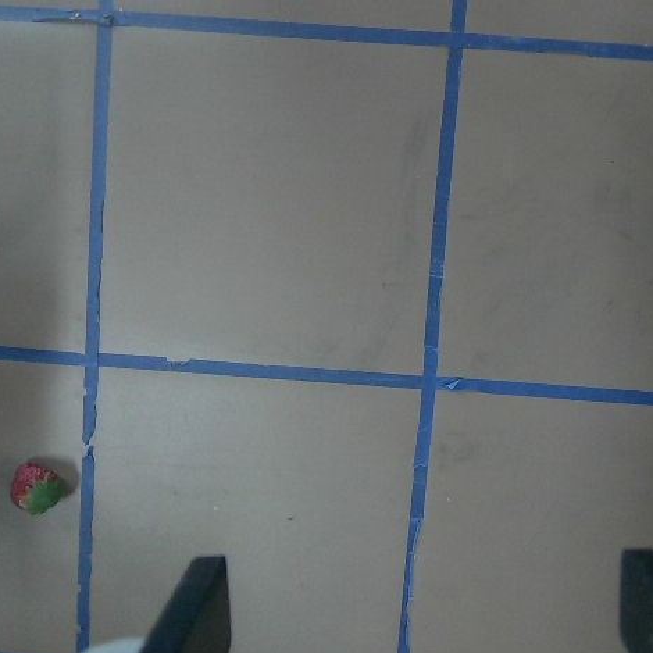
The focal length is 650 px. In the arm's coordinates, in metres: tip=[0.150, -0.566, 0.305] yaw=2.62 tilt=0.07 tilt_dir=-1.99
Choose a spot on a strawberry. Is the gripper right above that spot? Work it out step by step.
Strawberry: pixel (38, 486)
Where the gripper would land: (396, 400)
Gap right in the picture ≈ -0.254 m
Gap up in the picture ≈ -0.052 m
Picture right, in the arm's axes = (cos(yaw), sin(yaw)) = (cos(2.62), sin(2.62)) = (-0.867, 0.498)
Picture up, in the arm's axes = (-sin(yaw), cos(yaw)) = (-0.498, -0.867)
Move = gap right × picture right + gap up × picture up = -0.254 × (-0.867, 0.498) + (-0.052) × (-0.498, -0.867) = (0.246, -0.081) m
Goal = tip + move = (0.150, -0.566) + (0.246, -0.081) = (0.396, -0.647) m
Length of the move = √(0.246² + (-0.081)²) = 0.259 m
Lined up (within 0.02 m)? 0.259 ≥ 0.02, so no
